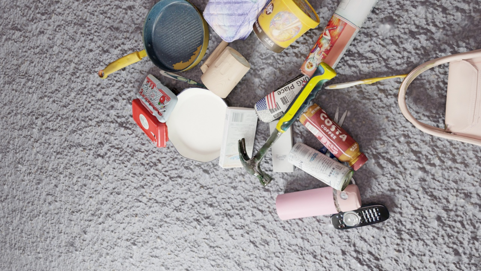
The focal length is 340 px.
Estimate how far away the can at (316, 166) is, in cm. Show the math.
Edge pixels: (290, 150), (349, 182)
Real size parallel to the image plane ≈ 15.7 cm
Size in pixels = sqrt((349 - 290)^2 + (182 - 150)^2) = 67 px
Distance from the camera = focal length * real size / size in pixels = 340 * 15.7 / 67 = 79.7 cm
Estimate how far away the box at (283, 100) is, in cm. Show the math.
Edge pixels: (256, 113), (309, 78)
Real size parallel to the image plane ≈ 15.6 cm
Size in pixels = sqrt((309 - 256)^2 + (113 - 78)^2) = 64 px
Distance from the camera = focal length * real size / size in pixels = 340 * 15.6 / 64 = 82.9 cm
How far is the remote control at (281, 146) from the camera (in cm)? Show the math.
Edge pixels: (278, 120), (282, 172)
Real size parallel to the image plane ≈ 13.3 cm
Size in pixels = sqrt((282 - 278)^2 + (172 - 120)^2) = 52 px
Distance from the camera = focal length * real size / size in pixels = 340 * 13.3 / 52 = 87.0 cm
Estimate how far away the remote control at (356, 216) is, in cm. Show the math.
Edge pixels: (331, 223), (387, 209)
Real size parallel to the image plane ≈ 13.9 cm
Size in pixels = sqrt((387 - 331)^2 + (223 - 209)^2) = 58 px
Distance from the camera = focal length * real size / size in pixels = 340 * 13.9 / 58 = 81.5 cm
